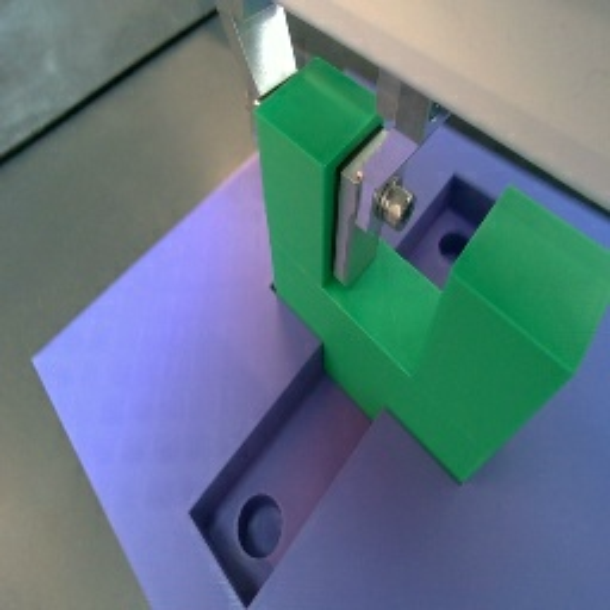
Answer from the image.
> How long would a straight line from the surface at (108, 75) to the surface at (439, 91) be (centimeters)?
roughly 39.6 cm
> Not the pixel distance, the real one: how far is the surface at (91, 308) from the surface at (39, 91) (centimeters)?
About 25.9 cm apart.
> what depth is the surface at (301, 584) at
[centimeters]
Depth: 12.6 cm.
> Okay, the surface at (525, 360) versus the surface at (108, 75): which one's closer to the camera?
The surface at (525, 360), it seems.
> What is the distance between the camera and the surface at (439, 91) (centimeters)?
That's 7.2 cm.
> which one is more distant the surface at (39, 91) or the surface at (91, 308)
The surface at (39, 91) is more distant.
